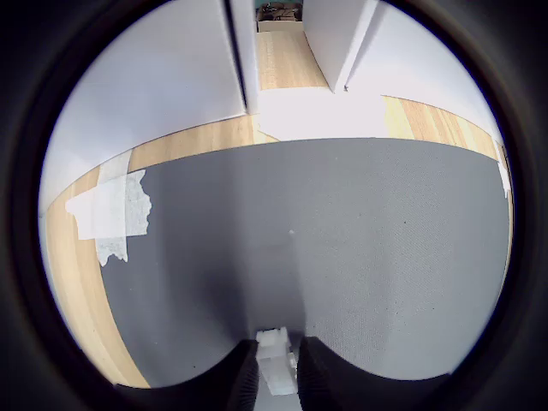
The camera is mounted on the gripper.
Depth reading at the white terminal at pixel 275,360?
That's 0.059 m.

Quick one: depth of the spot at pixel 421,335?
Around 0.084 m.

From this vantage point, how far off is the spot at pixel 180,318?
Roughly 0.087 m from the viewpoint.

